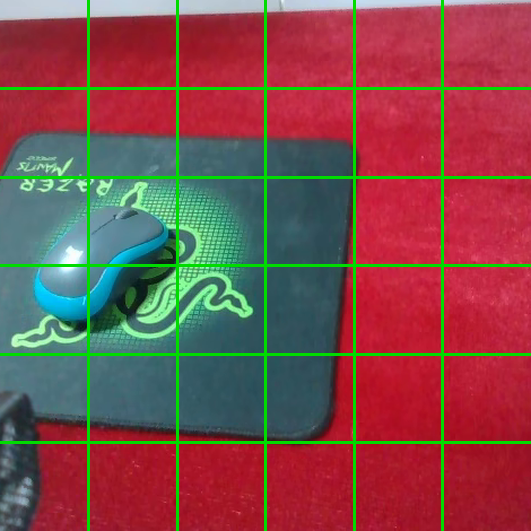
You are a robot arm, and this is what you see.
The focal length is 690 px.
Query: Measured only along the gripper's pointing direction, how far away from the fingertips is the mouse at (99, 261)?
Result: I'd say 280 millimetres.
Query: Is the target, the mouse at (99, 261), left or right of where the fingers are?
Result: Left, that's it.
